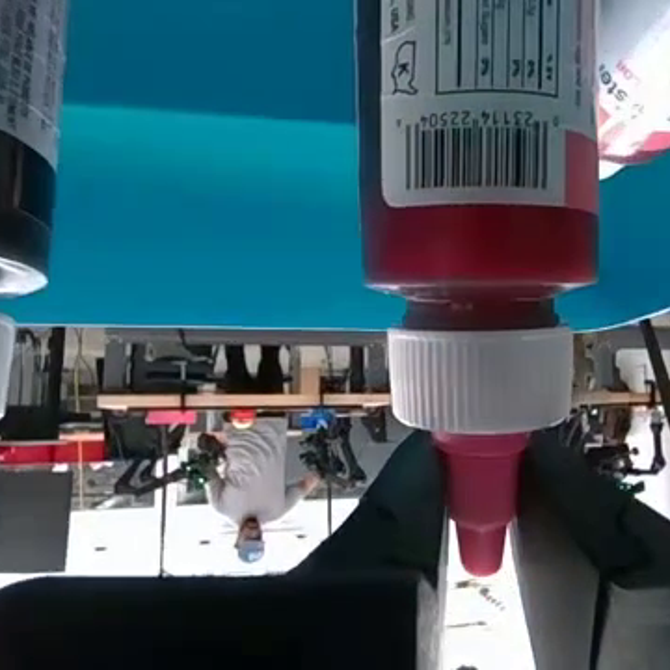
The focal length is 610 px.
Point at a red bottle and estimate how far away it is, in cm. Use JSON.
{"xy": [477, 67], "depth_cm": 7.7}
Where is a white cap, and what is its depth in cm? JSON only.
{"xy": [481, 380], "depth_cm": 8.4}
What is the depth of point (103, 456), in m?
3.00
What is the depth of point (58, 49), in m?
0.08
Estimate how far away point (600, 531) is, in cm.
6.6
